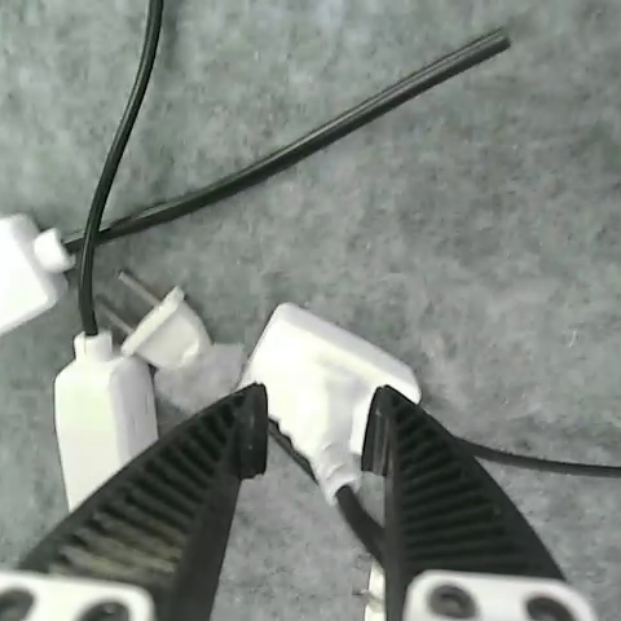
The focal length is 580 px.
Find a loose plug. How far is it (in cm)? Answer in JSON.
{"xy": [163, 326], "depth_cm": 17.4}
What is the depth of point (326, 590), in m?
0.22
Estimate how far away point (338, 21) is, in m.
0.15
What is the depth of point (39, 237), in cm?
16.7
